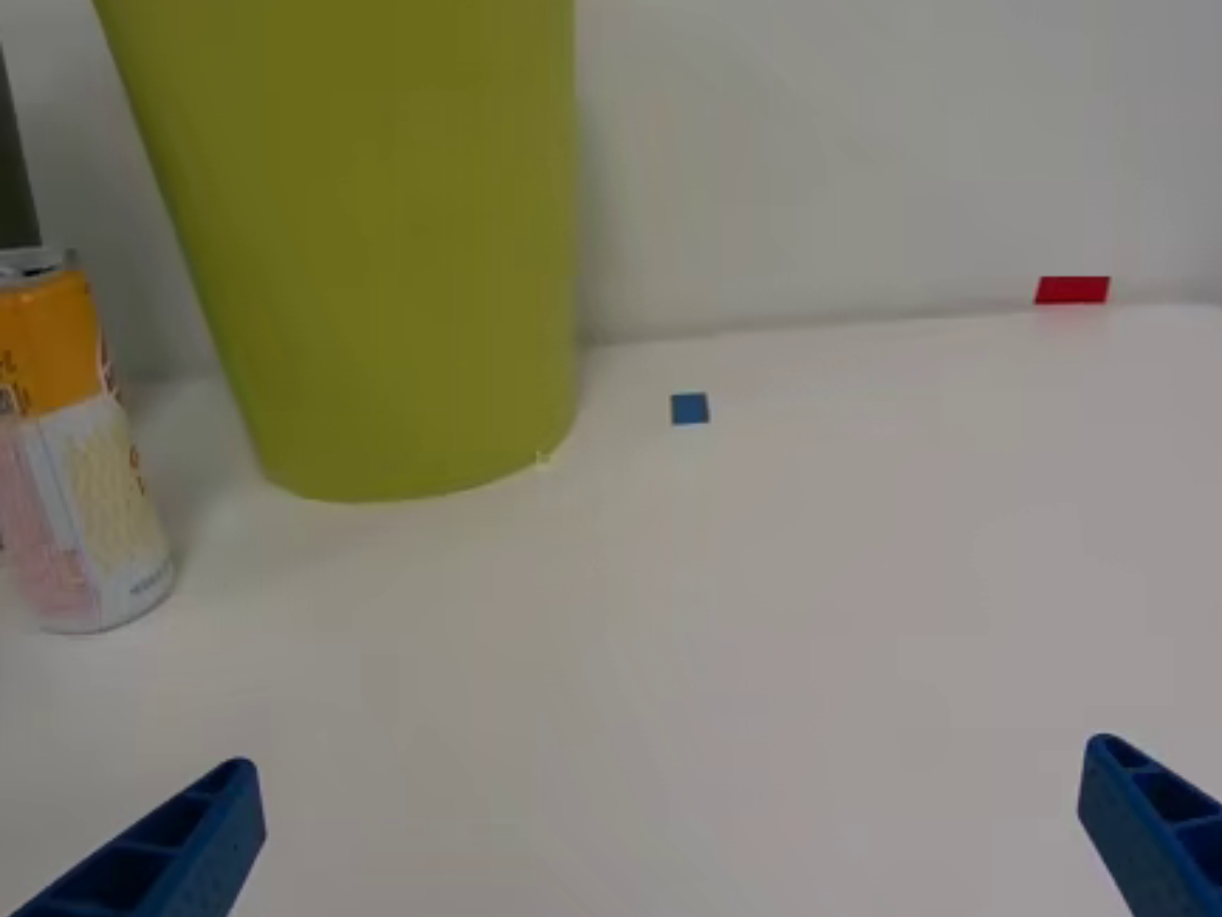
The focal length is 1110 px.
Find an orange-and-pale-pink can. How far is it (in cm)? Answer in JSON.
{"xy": [69, 444], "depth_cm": 38.2}
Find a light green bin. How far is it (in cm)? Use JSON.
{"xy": [351, 221], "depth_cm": 42.5}
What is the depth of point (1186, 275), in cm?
67.5
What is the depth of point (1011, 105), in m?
0.618
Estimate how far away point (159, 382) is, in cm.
64.6
